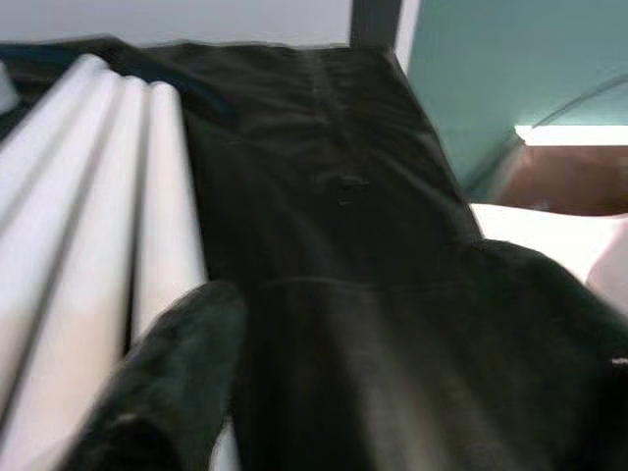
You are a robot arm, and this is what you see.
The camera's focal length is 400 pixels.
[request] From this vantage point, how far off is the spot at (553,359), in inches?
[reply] about 2.5 in
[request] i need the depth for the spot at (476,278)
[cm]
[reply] about 8.8 cm
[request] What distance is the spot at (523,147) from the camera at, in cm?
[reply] about 73.5 cm
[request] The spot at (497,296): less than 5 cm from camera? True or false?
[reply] false
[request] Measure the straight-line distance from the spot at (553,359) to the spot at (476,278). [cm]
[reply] about 2.6 cm
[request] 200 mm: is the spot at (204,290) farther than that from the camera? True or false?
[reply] false
